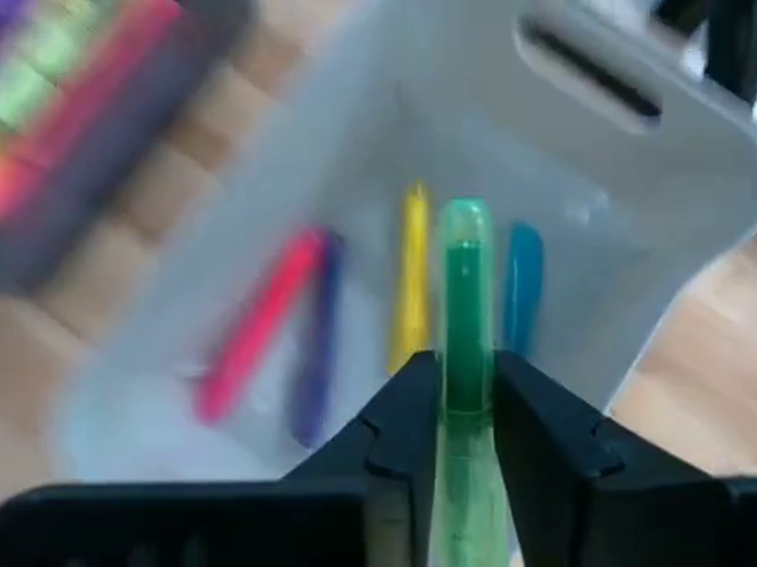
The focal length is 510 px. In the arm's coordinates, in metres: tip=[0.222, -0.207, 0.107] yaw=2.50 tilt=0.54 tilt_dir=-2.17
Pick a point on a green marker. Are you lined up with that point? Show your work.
Green marker: pixel (464, 300)
Where the gripper would land: (469, 371)
Error right in the picture ≈ -0.002 m
Error up in the picture ≈ 0.013 m
Picture right, in the arm's axes = (cos(yaw), sin(yaw)) = (cos(2.50), sin(2.50)) = (-0.801, 0.598)
Picture up, in the arm's axes = (-sin(yaw), cos(yaw)) = (-0.598, -0.801)
Move = error right * picture right + error up * picture up = -0.002 * (-0.801, 0.598) + 0.013 * (-0.598, -0.801) = (-0.006, -0.012) m
Goal = tip + move = (0.222, -0.207) + (-0.006, -0.012) = (0.216, -0.219) m
Distance to move = sqrt((-0.006)^2 + (-0.012)^2) = 0.013 m
Lined up (within 0.02 m)? 0.013 < 0.02, so yes
